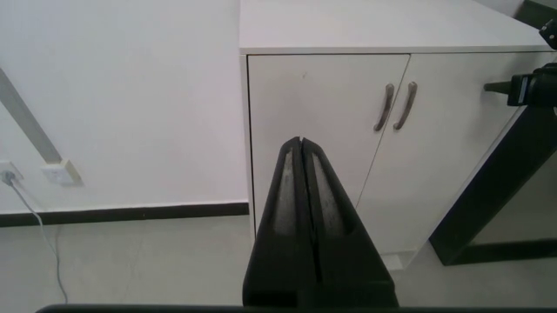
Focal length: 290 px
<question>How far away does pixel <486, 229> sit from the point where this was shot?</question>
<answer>80 centimeters</answer>
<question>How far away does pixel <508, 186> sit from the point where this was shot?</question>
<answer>67 centimeters</answer>
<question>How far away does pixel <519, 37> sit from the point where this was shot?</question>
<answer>44 centimeters</answer>
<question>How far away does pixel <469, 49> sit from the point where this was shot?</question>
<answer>41 centimeters</answer>
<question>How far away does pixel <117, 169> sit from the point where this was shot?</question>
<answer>85 centimeters</answer>
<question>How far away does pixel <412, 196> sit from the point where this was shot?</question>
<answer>65 centimeters</answer>
